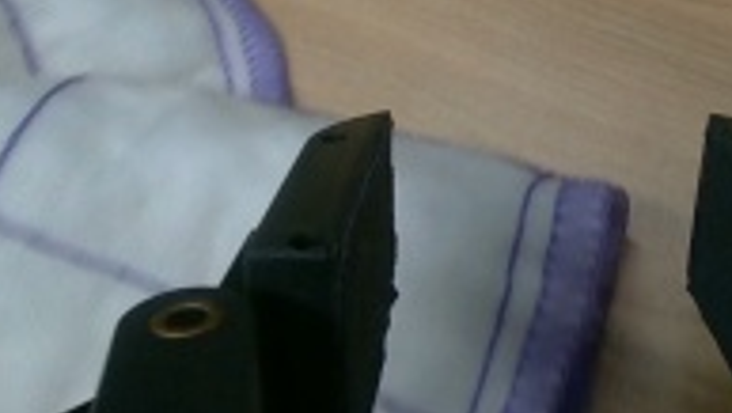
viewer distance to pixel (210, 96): 6.5 in
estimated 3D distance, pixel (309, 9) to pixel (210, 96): 1.2 in
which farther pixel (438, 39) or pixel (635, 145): pixel (438, 39)
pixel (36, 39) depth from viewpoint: 7.5 in
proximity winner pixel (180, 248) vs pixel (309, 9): pixel (180, 248)
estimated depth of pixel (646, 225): 5.2 in
